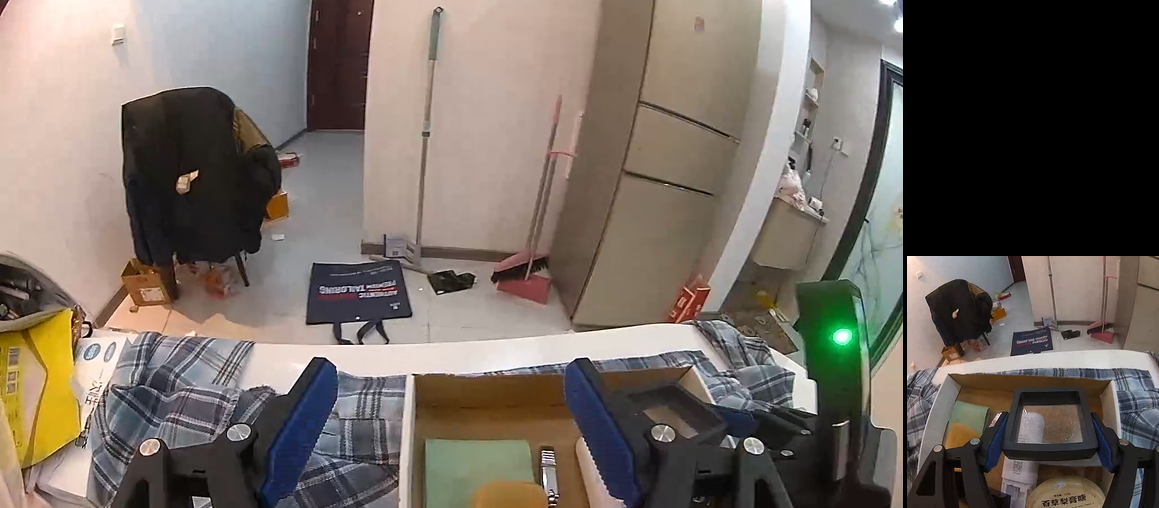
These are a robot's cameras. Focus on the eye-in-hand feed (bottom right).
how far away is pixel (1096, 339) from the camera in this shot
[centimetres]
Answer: 125.4
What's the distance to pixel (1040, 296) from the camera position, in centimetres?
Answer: 125.4
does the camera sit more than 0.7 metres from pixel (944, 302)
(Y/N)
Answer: Y.
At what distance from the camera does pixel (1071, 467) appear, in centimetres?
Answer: 12.7
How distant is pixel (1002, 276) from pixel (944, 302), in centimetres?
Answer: 264.5
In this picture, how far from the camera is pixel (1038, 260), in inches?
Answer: 36.3
